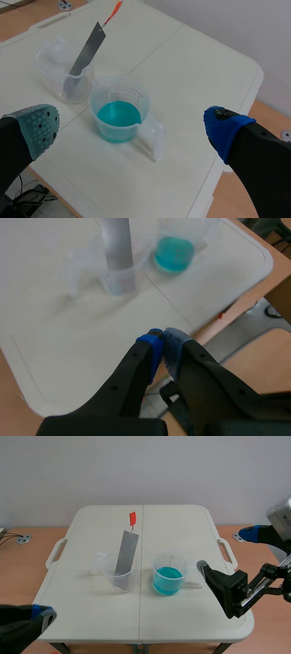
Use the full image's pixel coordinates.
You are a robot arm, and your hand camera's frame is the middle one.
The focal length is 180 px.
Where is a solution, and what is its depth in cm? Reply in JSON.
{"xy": [173, 254], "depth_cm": 32.6}
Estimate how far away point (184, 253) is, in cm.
32.5
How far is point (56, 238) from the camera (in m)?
0.369
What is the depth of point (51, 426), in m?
0.045
